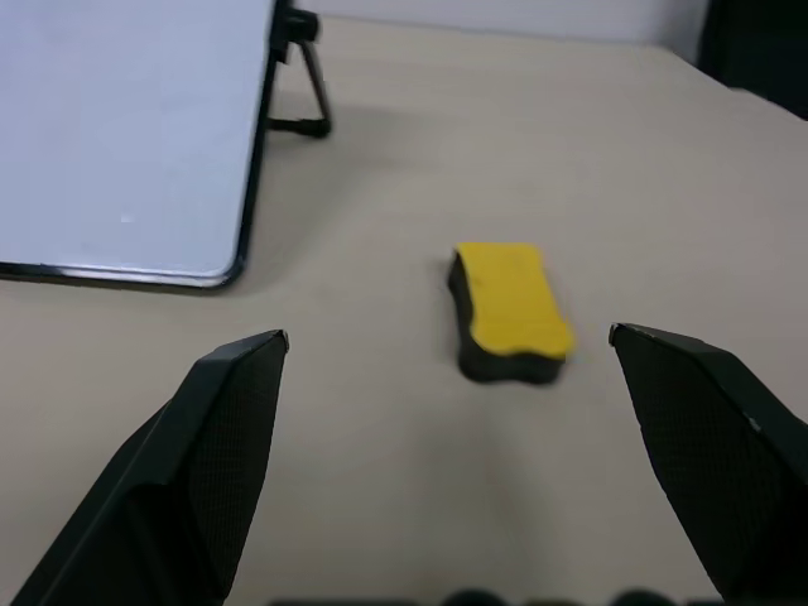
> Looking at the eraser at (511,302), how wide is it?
Around 3.9 centimeters.
